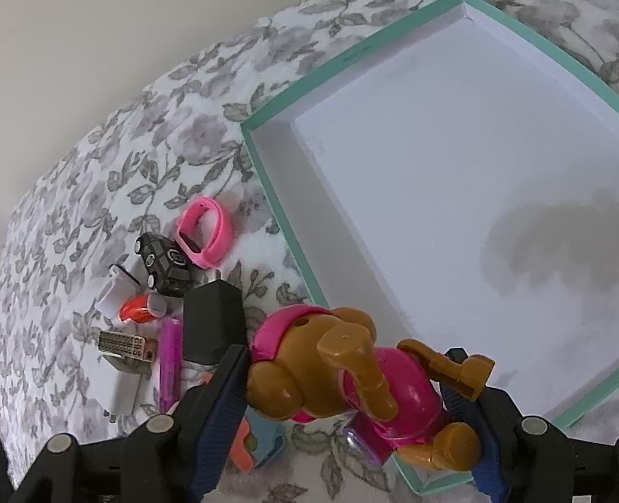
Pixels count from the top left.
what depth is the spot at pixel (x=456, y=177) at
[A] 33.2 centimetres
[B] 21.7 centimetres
[B]
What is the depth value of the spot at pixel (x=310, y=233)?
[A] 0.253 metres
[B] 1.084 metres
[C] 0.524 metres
[A]
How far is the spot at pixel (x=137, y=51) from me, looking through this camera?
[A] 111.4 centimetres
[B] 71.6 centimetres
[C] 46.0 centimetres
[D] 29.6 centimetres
[C]
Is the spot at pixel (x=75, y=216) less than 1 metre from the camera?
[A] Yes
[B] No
[A]
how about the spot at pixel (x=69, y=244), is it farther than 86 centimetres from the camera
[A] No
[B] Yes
[A]
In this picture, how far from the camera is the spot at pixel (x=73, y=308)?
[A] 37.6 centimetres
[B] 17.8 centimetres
[A]
